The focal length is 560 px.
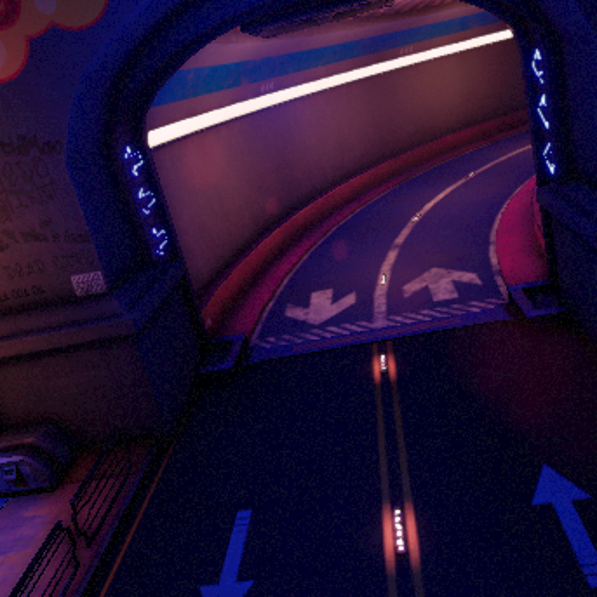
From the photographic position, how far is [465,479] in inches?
507

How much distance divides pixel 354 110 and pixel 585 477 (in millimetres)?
31685

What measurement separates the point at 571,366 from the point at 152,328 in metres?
11.9

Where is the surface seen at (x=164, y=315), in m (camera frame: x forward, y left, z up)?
(17.75, 4.20, -0.43)

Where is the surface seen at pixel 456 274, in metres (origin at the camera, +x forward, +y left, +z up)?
(22.84, -6.50, 1.13)

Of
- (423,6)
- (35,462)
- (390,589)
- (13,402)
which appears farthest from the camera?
(423,6)

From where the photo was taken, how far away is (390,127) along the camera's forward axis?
4167cm

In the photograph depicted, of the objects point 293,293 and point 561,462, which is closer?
point 561,462

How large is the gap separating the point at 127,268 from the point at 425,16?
32385 mm

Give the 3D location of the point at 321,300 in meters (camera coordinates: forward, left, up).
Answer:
(23.79, -0.98, 0.08)

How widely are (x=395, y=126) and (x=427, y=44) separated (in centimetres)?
719

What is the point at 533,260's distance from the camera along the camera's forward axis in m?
21.9

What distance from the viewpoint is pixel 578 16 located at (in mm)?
11870

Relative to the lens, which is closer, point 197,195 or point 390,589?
point 390,589

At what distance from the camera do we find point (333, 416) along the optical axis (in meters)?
16.2

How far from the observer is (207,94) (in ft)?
80.9

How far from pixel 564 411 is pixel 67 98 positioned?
47.8 feet

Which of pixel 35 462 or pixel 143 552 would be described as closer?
pixel 143 552

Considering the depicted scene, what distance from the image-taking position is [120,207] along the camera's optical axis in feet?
55.2

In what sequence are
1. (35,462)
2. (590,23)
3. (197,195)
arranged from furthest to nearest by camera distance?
(197,195) > (35,462) > (590,23)

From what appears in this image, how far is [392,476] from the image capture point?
13526mm

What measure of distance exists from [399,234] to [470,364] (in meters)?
13.6

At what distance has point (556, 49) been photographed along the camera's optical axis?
14.2 m
